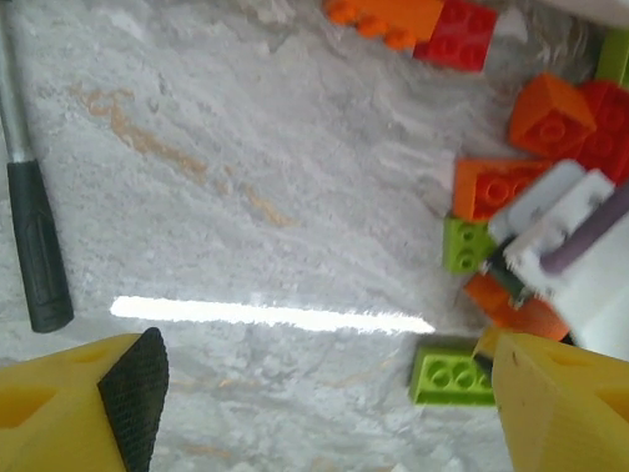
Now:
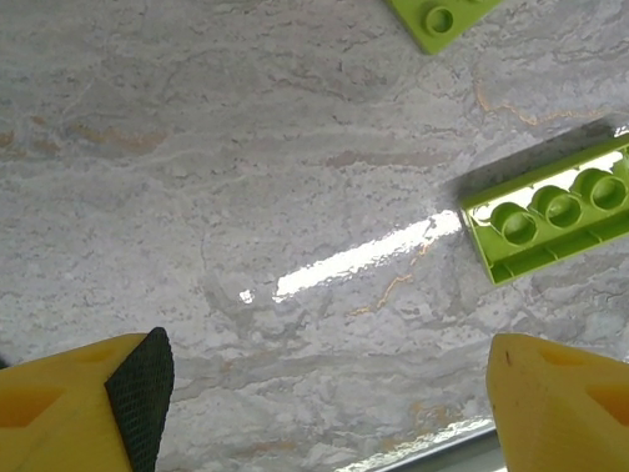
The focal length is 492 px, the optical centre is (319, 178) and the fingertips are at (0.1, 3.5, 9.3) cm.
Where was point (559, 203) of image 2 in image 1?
[466, 374]
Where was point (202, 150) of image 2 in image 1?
[308, 244]
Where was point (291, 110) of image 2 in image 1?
[368, 251]
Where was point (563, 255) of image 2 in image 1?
[451, 403]
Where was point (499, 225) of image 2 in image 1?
[433, 371]
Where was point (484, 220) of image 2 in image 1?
[427, 364]
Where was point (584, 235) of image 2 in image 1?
[466, 397]
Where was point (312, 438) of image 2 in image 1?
[242, 456]
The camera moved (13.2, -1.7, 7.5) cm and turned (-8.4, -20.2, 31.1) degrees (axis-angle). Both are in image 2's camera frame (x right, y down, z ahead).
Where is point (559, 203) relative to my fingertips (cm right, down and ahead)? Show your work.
Match in image 1: (466, 374)
Lens distortion: small
Corrected for the turn = (466, 374) rotated by (8.4, 20.2, -31.1) degrees = (752, 158)
Disparity in x = 752 - 559 = 193 px
Pixels from centre = 752 - 319 = 433 px
Depth = (focal length × move right - pixels from centre × move ahead) / disparity = (492 × 13.2 - 433 × 7.5) / 193 = (6494.4 - 3247.5) / 193 = 3246.9 / 193 = 16.8 cm
Right of the camera = (x - centre x) × depth / focal length = (559 - 319) × 16.8 / 492 = 8.2 cm
Down from the camera = (y - centre y) × depth / focal length = (203 - 178) × 16.8 / 492 = 0.9 cm
Offset = (right, down, depth) - fingertips = (8.2, 0.9, 16.8) - (0.1, 3.5, 9.3) = (8.1, -2.6, 7.5) cm
Between the fingers? no
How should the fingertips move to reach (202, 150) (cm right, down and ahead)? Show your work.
Match in image 1: (308, 244)
Lens distortion: small
Corrected for the turn = (308, 244) rotated by (8.4, 20.2, -31.1) degrees = (497, 124)
Disparity in x = 497 - 202 = 295 px
Pixels from centre = 497 - 319 = 178 px
Depth = (focal length × move right - pixels from centre × move ahead) / disparity = (492 × 13.2 - 178 × 7.5) / 295 = (6494.4 - 1335) / 295 = 5159.4 / 295 = 17.5 cm
Right of the camera = (x - centre x) × depth / focal length = (202 - 319) × 17.5 / 492 = -4.2 cm
Down from the camera = (y - centre y) × depth / focal length = (150 - 178) × 17.5 / 492 = -1.0 cm
Offset = (right, down, depth) - fingertips = (-4.2, -1.0, 17.5) - (0.1, 3.5, 9.3) = (-4.3, -4.5, 8.2) cm
Between the fingers? no
